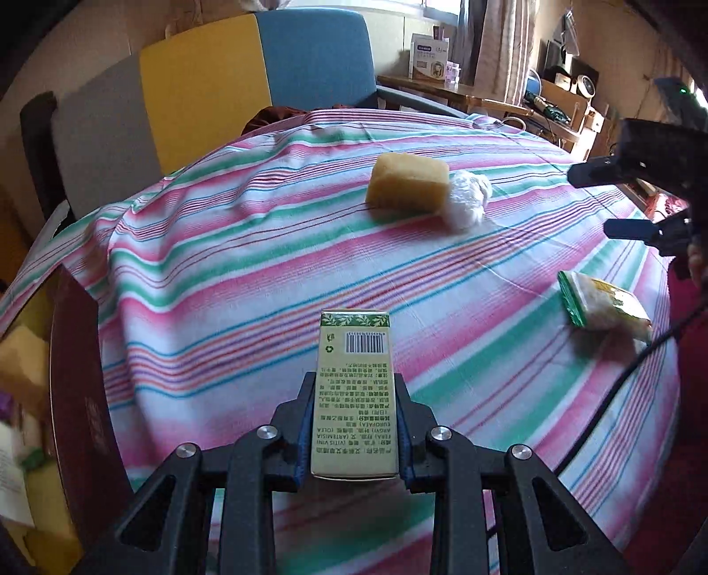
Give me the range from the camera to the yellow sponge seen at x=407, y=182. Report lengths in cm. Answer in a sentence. The depth is 20.0 cm.
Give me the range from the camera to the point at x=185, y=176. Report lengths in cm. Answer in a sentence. The depth is 24.9 cm.
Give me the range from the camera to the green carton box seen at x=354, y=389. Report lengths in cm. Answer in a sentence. The depth is 9.3 cm.
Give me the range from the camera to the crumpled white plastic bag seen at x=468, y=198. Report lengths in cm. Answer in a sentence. The depth is 18.7 cm.
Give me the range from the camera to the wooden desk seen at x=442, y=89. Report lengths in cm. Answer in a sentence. The depth is 66.2 cm.
